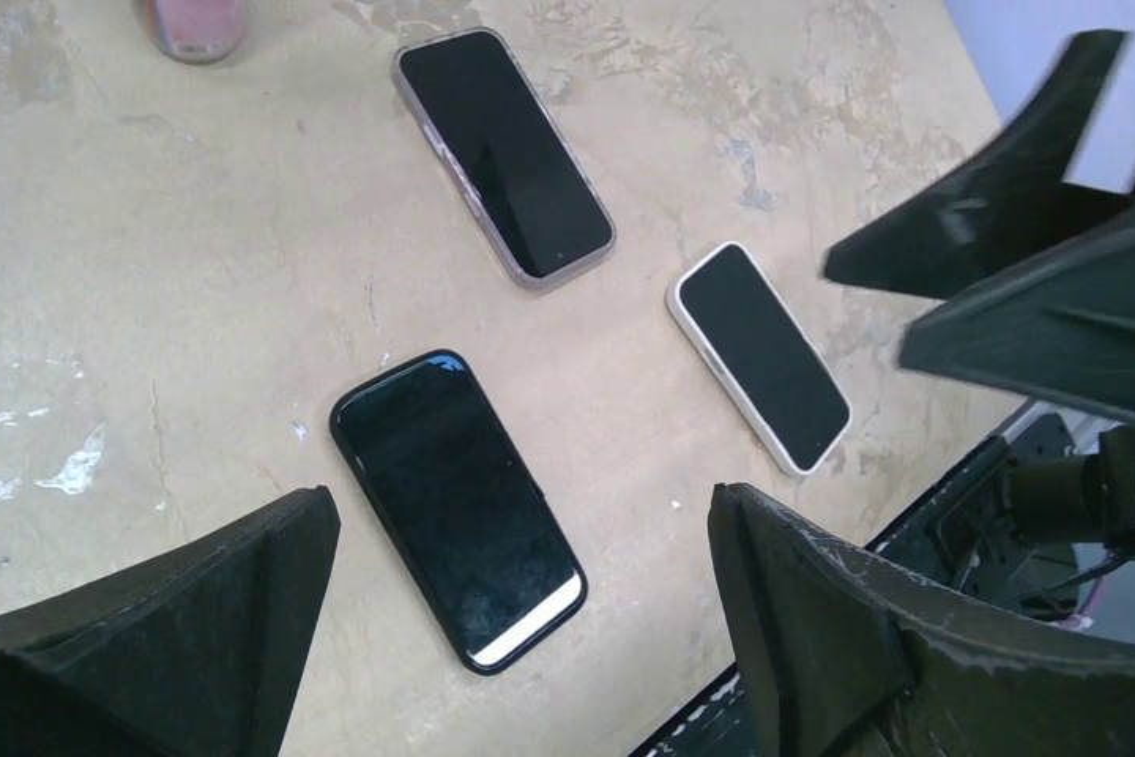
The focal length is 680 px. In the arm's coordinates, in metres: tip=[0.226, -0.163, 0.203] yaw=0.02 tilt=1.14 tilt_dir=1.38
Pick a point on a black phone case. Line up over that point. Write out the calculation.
Black phone case: at (334, 425)
Going straight down, the gripper lands at: (371, 535)
Error right in the image ≈ -0.022 m
Error up in the image ≈ 0.049 m
Image right, in the arm's axes = (cos(yaw), sin(yaw)) = (cos(0.02), sin(0.02)) = (1.000, 0.020)
Image up, in the arm's axes = (-sin(yaw), cos(yaw)) = (-0.020, 1.000)
Move = error right × image right + error up × image up = -0.022 × (1.000, 0.020) + 0.049 × (-0.020, 1.000) = (-0.023, 0.049) m
Target = tip + move = (0.226, -0.163) + (-0.023, 0.049) = (0.203, -0.114) m
Length of the move = √((-0.023)² + 0.049²) = 0.054 m
Lined up to begin with (within 0.02 m)? 0.054 ≥ 0.02, so no
